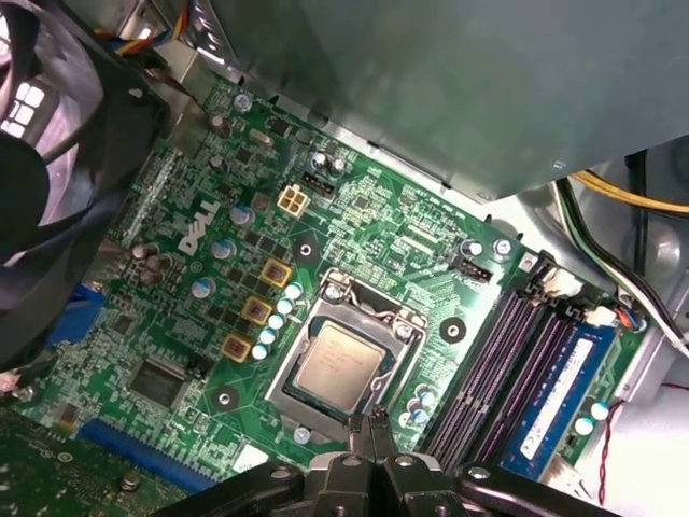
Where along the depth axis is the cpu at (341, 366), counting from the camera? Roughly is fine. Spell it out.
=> one hundred eighty-six millimetres
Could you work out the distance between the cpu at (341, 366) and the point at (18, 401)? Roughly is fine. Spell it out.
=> one hundred thirty-nine millimetres
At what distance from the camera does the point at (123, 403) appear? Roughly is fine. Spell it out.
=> one hundred eighty-seven millimetres
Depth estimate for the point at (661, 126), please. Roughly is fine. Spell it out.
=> eighty-eight millimetres
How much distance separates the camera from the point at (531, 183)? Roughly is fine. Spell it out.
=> one hundred fifty millimetres
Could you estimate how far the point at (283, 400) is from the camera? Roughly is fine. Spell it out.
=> one hundred eighty-five millimetres
